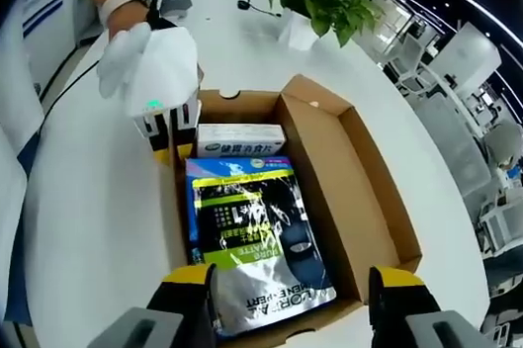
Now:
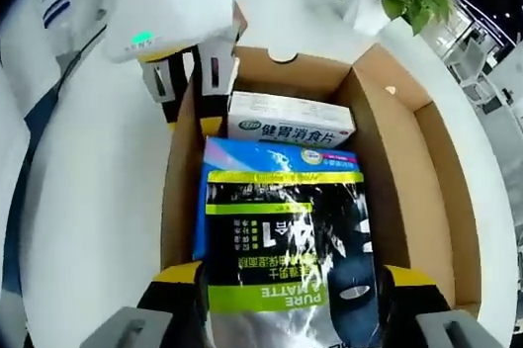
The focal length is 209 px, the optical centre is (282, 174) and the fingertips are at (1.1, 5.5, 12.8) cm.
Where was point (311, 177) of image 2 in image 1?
[258, 176]
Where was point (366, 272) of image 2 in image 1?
[306, 233]
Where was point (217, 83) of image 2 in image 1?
[187, 121]
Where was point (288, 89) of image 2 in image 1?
[235, 115]
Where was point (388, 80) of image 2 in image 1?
[310, 98]
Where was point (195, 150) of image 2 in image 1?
[178, 169]
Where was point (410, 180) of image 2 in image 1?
[330, 168]
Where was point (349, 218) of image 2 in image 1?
[288, 199]
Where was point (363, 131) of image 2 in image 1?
[291, 140]
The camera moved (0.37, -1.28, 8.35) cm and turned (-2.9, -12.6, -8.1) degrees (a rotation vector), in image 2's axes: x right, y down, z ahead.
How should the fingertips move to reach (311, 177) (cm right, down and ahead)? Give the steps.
Same point in image 1: (258, 176)
Lens distortion: small
With the camera's turn undone = (258, 176) rotated by (2.9, 12.6, 8.1) degrees = (305, 165)
Parallax in y = 165 − 177 = -12 px
Pixels from centre = 165 − 174 = -9 px
Depth = (focal length × move down − pixels from centre × move ahead) / parallax = (209 × (-1.28) − (-9) × 8.35) / (-12) = (-267.52 − (-75.15)) / (-12) = -192.37 / (-12) = 16.0 cm
Right of the camera = (x − centre x) × depth / focal length = (311 − 282) × 16.0 / 209 = 2.2 cm
Down from the camera = (y − centre y) × depth / focal length = (177 − 174) × 16.0 / 209 = 0.2 cm
From the fingertips = (right, down, depth) − fingertips = (2.2, 0.2, 16.0) − (1.1, 5.5, 12.8) = (1.1, -5.3, 3.2) cm
If I closed now, would that point be between the fingertips? no
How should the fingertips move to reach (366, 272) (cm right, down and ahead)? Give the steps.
Same point in image 1: (306, 233)
Lens distortion: too large to triangulate
Depth ≈ 13.6 cm
Right of the camera ≈ 6.3 cm
Down from the camera ≈ 7.4 cm
From the fingertips = (right, down, depth) − fingertips = (6.3, 7.4, 13.6) − (1.1, 5.5, 12.8) = (5.2, 1.9, 0.8) cm
If I closed now, would that point be between the fingertips? no
